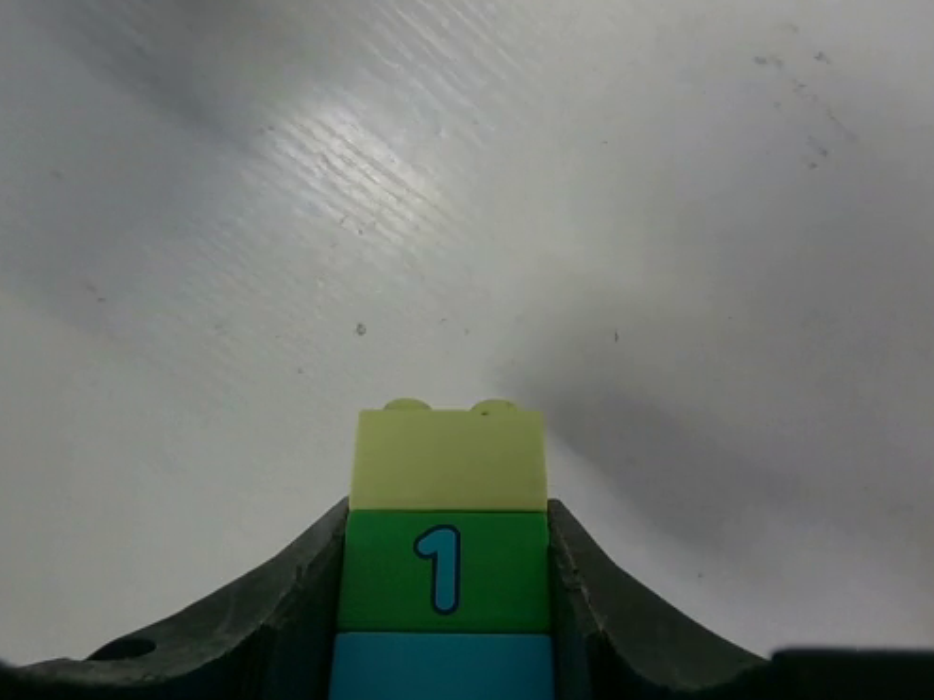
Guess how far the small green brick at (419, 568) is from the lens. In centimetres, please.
around 11.6 cm

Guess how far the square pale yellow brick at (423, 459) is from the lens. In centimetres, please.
around 12.8 cm

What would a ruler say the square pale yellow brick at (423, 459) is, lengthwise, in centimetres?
around 3.3 cm

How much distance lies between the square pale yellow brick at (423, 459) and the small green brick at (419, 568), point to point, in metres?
around 0.020 m

